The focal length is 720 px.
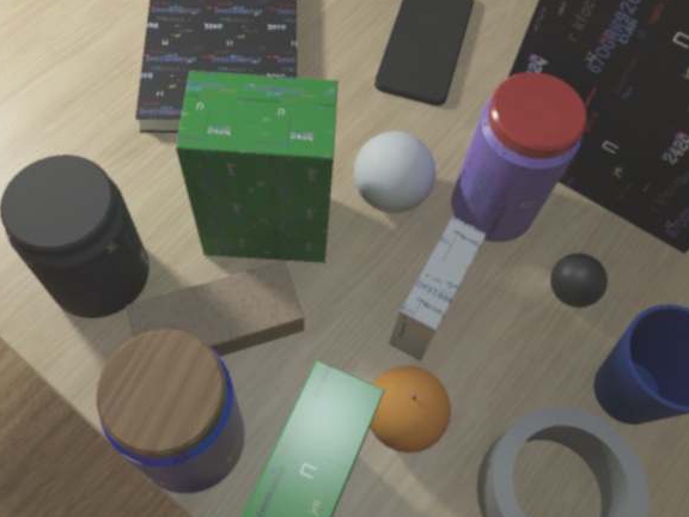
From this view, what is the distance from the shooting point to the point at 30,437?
1150 millimetres

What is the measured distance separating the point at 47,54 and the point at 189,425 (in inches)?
17.04

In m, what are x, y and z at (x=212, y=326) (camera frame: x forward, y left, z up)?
(0.523, 0.096, -0.049)

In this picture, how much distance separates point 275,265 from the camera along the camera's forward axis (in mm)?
547

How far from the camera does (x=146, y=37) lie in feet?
2.127

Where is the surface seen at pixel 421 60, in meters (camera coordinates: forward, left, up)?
(0.671, -0.072, 0.186)

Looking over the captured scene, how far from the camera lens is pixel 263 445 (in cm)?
51.8

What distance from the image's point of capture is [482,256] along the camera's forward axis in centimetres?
59.4

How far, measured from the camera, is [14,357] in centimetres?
120.4

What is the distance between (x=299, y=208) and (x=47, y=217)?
0.544ft

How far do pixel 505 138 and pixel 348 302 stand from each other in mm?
178

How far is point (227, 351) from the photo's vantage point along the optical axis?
0.538 m

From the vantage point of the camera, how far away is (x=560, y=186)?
0.629m

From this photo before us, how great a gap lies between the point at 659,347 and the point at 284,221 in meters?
0.289

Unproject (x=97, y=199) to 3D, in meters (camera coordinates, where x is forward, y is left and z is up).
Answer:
(0.463, 0.160, 0.038)

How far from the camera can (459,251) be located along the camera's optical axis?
0.515m
